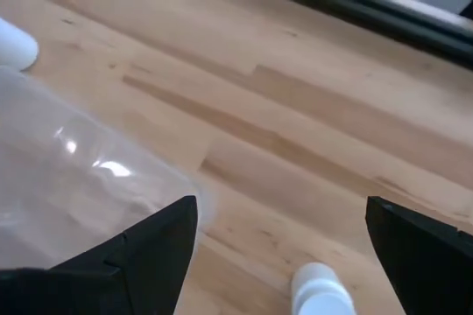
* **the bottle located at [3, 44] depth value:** 25.8cm
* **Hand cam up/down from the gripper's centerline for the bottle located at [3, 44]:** up
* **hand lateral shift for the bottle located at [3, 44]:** left by 24.8cm
